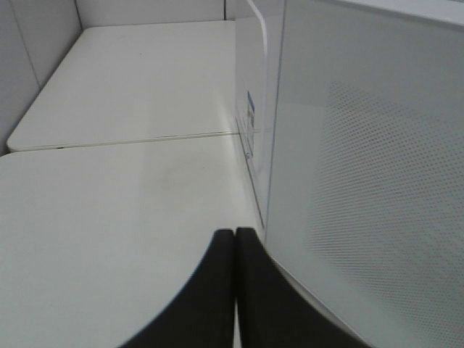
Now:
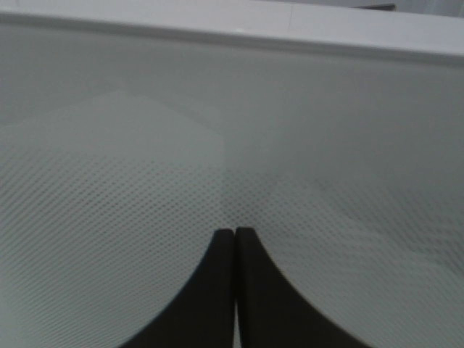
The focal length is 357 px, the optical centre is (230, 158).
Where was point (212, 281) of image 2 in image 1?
on the gripper
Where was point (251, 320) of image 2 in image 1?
on the gripper
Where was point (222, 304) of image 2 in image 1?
on the gripper
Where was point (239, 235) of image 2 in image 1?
on the gripper
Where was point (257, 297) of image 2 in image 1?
on the gripper
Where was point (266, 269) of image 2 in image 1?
on the gripper
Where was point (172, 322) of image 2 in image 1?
on the gripper
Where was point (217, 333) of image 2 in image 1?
on the gripper
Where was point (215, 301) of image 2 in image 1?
on the gripper
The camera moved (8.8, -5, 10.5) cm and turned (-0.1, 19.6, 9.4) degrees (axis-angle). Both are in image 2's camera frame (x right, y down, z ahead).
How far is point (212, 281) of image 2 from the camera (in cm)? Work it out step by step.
Same point in image 1: it moves with the camera, so can't triangulate
Depth ≈ 8.5 cm
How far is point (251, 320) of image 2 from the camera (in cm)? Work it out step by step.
Same point in image 1: it moves with the camera, so can't triangulate
Depth ≈ 7.0 cm
